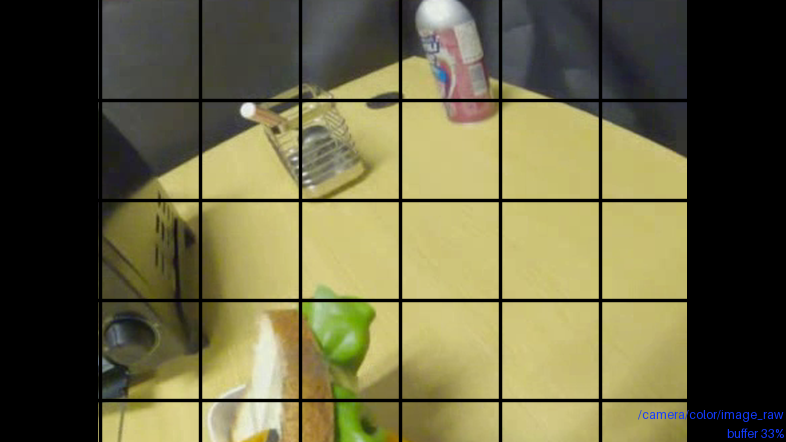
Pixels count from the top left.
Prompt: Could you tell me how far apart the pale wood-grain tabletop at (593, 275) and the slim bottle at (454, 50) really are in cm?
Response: ~29.9 centimeters.

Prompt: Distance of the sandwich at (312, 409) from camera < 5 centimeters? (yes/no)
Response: No.

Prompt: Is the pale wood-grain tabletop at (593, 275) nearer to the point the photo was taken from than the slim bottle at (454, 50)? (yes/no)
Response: Yes.

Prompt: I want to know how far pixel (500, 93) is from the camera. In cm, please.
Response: ~57.7 centimeters.

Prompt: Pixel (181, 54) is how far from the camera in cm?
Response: ~61.6 centimeters.

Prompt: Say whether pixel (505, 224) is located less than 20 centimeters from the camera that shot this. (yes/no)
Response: No.

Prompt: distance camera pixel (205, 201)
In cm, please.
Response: ~51.9 centimeters.

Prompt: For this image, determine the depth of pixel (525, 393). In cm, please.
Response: ~23.2 centimeters.

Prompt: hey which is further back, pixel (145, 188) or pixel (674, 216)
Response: Pixel (145, 188).

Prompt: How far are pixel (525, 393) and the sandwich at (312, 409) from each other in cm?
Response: ~16.9 centimeters.

